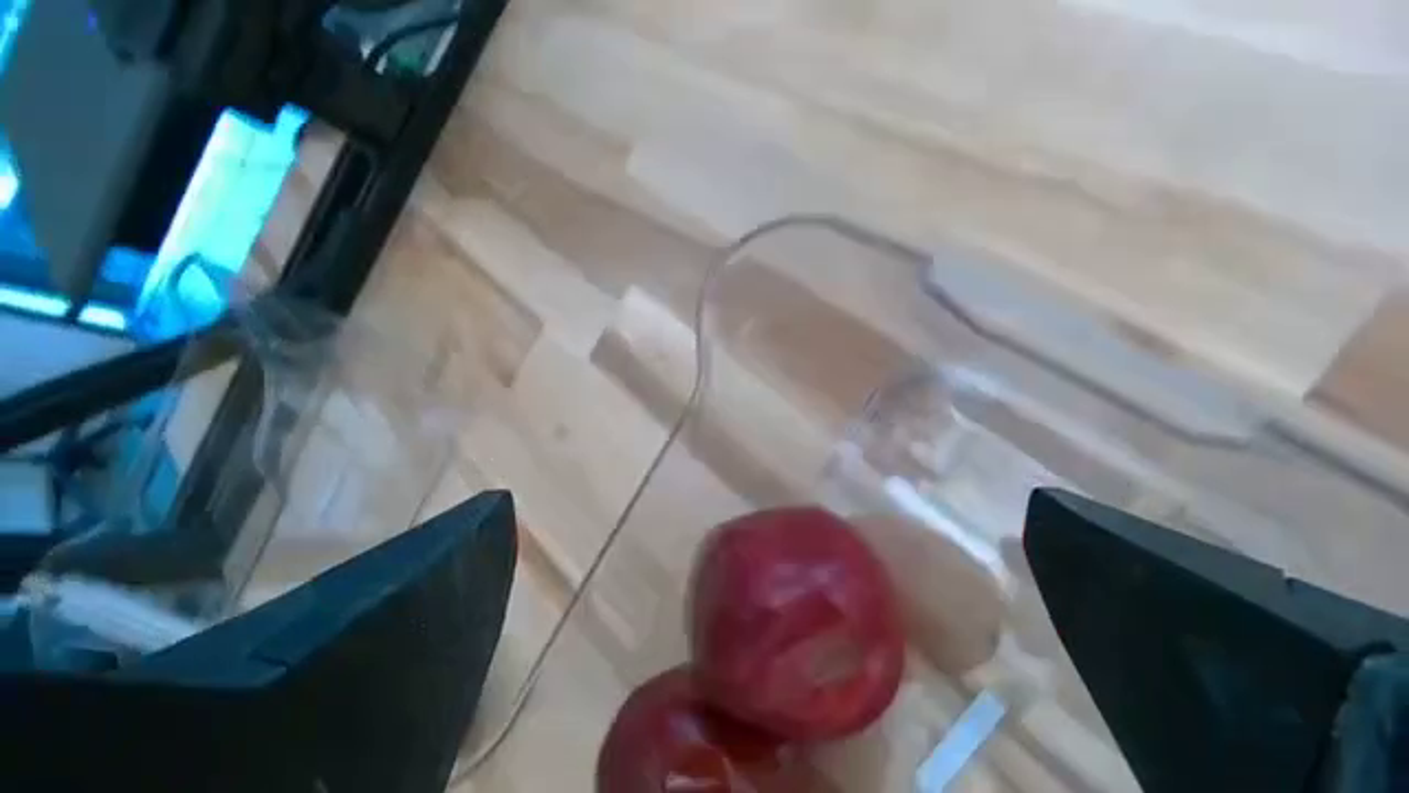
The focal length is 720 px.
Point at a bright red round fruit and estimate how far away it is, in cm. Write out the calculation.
Location: (795, 617)
Opposite edges: (796, 507), (796, 739)
Size in pixels = 739 - 507 = 232 px
Real size: about 6.1 cm
Distance from the camera = focal length * real size / size in pixels = 720 * 6.1 / 232 = 18.9 cm
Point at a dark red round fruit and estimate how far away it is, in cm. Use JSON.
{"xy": [676, 750], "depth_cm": 21.3}
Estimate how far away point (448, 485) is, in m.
0.405
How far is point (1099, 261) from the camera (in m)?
0.237
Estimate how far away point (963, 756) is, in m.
0.234
